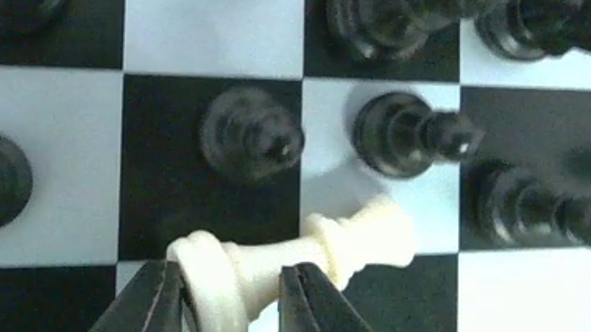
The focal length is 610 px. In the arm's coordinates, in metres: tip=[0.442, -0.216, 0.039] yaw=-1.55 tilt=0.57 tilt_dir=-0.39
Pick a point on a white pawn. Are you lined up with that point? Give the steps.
White pawn: at (233, 281)
Where the gripper would land: (231, 302)
Error right in the picture: about -0.001 m
Error up in the picture: about 0.004 m
Picture right, in the arm's axes = (cos(yaw), sin(yaw)) = (cos(-1.55), sin(-1.55)) = (0.021, -1.000)
Picture up, in the arm's axes = (-sin(yaw), cos(yaw)) = (1.000, 0.021)
Move = error right * picture right + error up * picture up = -0.001 * (0.021, -1.000) + 0.004 * (1.000, 0.021) = (0.004, 0.001) m
Goal = tip + move = (0.442, -0.216) + (0.004, 0.001) = (0.446, -0.215) m
Distance to move = sqrt(0.004^2 + 0.001^2) = 0.004 m
Lined up (within 0.02 m)? 0.004 < 0.02, so yes
